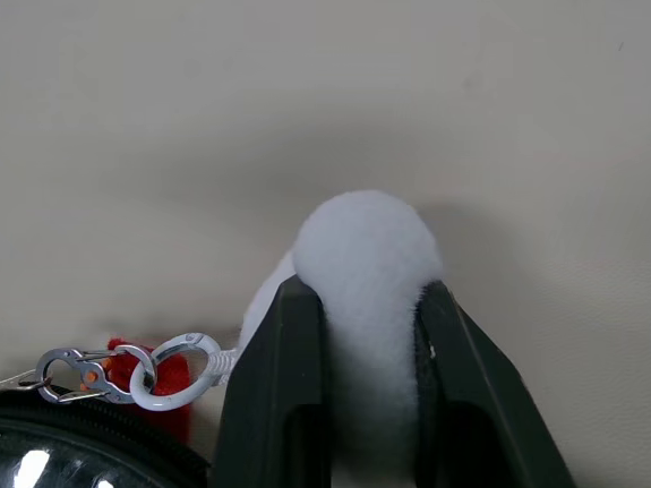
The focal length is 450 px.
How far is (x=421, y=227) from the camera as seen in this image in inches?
3.29

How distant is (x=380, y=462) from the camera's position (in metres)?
0.069

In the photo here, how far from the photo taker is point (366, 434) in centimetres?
6.9

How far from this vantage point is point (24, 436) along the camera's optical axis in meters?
0.103

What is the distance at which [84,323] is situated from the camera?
0.125 metres

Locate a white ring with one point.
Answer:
[169, 365]

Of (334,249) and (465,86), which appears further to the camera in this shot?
(465,86)

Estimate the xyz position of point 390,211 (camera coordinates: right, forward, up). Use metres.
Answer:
(0.012, 0.081, 0.006)

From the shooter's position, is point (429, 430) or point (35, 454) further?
point (35, 454)

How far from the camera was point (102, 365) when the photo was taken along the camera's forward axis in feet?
0.354

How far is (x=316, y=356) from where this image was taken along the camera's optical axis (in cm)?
6.2

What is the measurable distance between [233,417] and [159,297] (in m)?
0.072

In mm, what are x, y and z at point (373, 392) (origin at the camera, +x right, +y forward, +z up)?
(7, 69, -23)

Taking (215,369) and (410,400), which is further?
(215,369)

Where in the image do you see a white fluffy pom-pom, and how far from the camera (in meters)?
(368, 254), 0.075 meters

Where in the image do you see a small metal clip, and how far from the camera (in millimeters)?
(73, 371), 120 millimeters

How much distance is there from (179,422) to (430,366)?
0.261 ft

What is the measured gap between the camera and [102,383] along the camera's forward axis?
105 millimetres

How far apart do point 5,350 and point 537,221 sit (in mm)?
150

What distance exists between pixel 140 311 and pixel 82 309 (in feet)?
0.063
